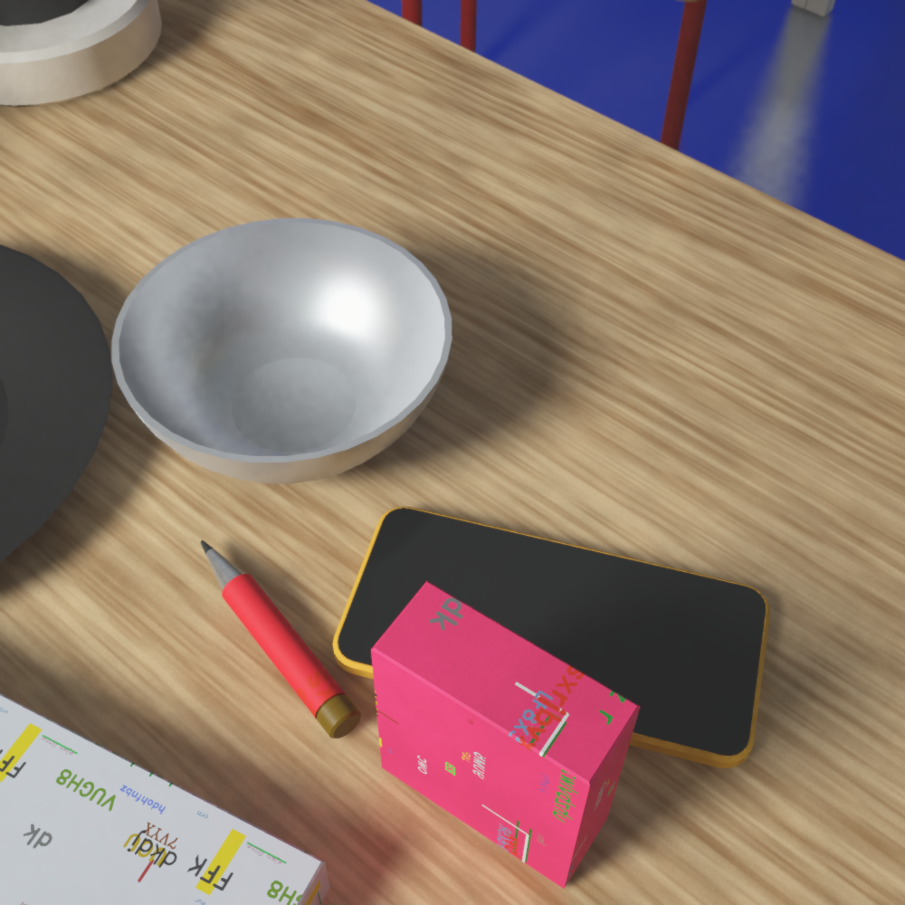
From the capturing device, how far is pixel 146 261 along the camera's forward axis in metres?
0.594

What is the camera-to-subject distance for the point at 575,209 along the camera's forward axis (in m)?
0.622

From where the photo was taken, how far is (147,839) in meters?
0.385

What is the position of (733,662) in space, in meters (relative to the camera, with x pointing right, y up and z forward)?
(0.107, -0.079, 0.448)

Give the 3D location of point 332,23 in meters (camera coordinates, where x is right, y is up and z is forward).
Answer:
(-0.074, 0.265, 0.729)

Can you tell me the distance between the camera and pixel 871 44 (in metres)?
2.216

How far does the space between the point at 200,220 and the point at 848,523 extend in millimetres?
354

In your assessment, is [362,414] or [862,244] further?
[862,244]

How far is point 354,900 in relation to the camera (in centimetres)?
39.9

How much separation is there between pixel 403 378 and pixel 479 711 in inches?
8.38

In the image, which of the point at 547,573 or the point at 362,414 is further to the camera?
the point at 362,414

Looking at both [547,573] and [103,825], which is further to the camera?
[547,573]

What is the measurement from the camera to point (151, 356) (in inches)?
20.25

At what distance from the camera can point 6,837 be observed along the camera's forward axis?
0.385 meters

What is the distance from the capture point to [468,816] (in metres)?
0.409

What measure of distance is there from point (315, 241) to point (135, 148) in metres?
0.171

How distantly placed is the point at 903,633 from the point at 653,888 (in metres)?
0.148

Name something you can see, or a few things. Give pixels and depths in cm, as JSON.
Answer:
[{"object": "bowl", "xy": [282, 348], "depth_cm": 55.1}, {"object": "phone", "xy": [585, 621], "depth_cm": 45.8}]
